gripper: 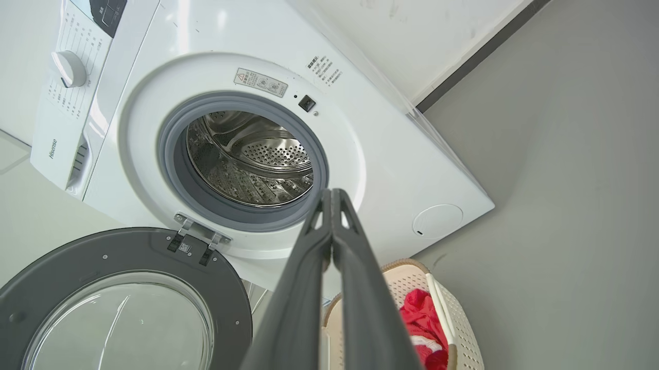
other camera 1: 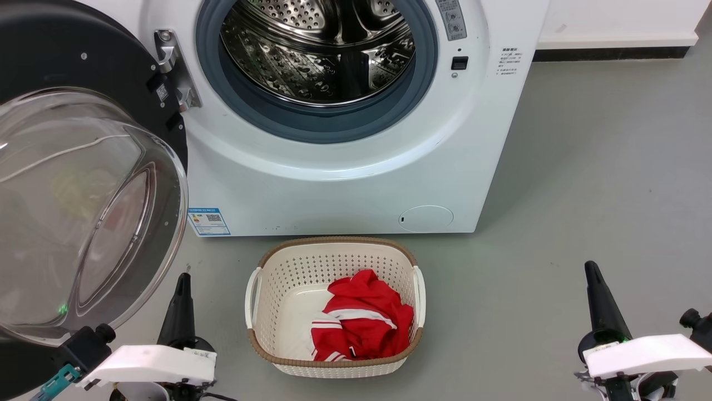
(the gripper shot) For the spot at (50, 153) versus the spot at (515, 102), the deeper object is the spot at (515, 102).
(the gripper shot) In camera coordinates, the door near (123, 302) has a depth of 19 in.
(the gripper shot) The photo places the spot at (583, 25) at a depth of 25 in.
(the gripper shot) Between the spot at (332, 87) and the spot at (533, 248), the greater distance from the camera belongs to the spot at (533, 248).
